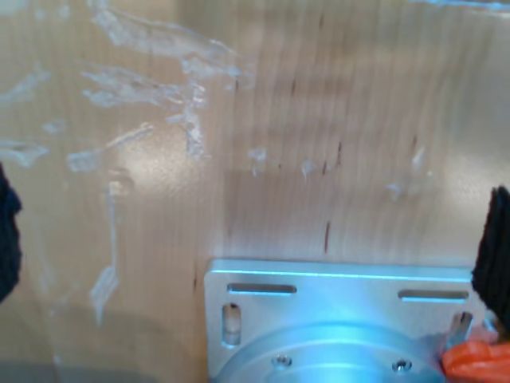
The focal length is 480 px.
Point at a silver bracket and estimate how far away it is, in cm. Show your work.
Pixel: (335, 303)
Endpoints: (205, 320), (492, 320)
Span in the image = 492 - 205 = 287 px
Real span ~ 13.0 cm
Distance from the camera = focal length * real span / span in the image = 480 * 13.0 / 287 = 21.7 cm
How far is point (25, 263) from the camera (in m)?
0.214
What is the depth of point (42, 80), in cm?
17.0
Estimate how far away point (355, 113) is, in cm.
17.4
